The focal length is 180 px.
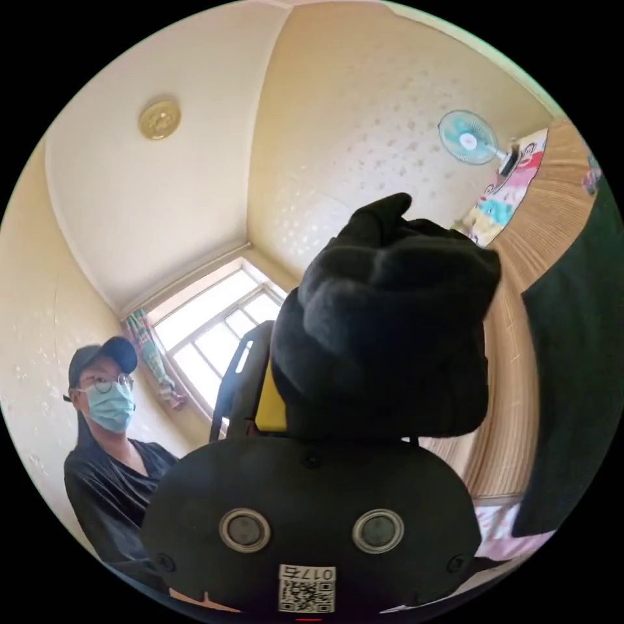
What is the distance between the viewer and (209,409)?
1.872 meters
